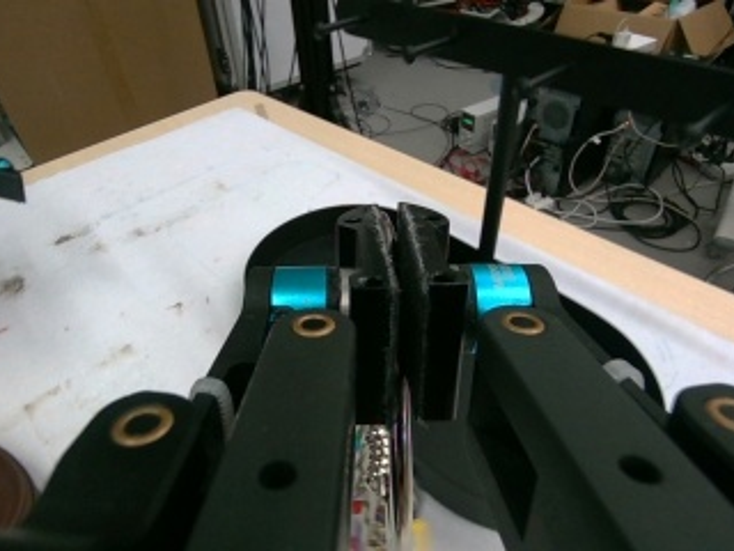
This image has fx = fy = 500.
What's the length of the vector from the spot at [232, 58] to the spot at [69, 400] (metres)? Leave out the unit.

1.897

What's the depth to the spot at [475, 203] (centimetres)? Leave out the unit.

48.9

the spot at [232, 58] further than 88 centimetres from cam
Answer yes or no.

Yes.

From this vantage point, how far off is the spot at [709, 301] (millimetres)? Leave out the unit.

384

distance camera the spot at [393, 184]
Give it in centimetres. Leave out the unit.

50.5

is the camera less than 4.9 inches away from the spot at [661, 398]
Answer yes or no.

No.

